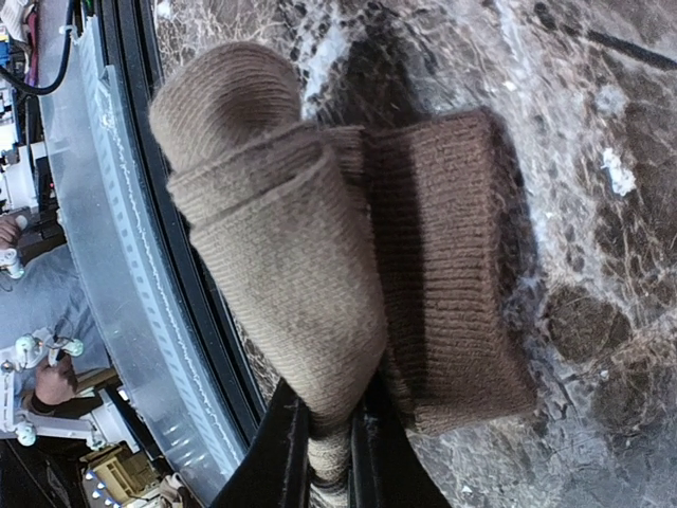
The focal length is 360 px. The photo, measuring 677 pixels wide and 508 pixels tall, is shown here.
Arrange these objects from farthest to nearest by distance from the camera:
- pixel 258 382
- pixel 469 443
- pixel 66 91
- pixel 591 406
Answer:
1. pixel 66 91
2. pixel 258 382
3. pixel 469 443
4. pixel 591 406

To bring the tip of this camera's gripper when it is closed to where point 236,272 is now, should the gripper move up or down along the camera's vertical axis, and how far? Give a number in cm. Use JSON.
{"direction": "up", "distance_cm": 2.7}

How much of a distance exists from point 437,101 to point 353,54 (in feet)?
0.07

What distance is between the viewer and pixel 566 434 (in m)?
0.06

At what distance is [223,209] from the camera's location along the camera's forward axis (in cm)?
5.5

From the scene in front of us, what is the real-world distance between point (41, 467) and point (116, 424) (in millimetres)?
2072

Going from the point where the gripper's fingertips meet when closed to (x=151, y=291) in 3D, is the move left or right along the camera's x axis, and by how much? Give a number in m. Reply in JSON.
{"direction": "left", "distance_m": 0.111}

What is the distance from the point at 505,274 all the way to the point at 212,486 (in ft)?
1.36

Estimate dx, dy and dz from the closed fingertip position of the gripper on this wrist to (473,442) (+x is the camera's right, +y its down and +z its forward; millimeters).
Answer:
(38, 20, 2)

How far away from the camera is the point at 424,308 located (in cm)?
6.8

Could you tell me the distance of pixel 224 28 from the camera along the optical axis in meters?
0.09

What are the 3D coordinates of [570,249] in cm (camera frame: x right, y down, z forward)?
(4.3, -0.1, 5.4)

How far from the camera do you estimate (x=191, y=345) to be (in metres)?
0.19

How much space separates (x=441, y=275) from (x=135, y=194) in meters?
0.17

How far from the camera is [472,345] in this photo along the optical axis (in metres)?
0.06

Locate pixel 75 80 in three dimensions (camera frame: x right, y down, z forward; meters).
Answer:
(-0.202, -0.139, 0.219)

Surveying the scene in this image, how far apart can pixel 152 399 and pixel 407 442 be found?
401 mm

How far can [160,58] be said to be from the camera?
0.412 feet

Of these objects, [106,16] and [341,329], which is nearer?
[341,329]

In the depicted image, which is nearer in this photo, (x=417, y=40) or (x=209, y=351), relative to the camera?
(x=417, y=40)

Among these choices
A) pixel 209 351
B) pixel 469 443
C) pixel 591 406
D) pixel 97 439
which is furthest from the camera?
pixel 97 439

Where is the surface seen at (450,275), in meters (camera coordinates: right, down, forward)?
(0.022, 0.004, 0.063)

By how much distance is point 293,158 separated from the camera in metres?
0.05

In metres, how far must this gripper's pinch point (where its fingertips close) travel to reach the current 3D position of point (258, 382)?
0.09

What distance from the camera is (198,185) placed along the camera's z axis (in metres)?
0.05

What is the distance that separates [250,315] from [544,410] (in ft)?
0.22
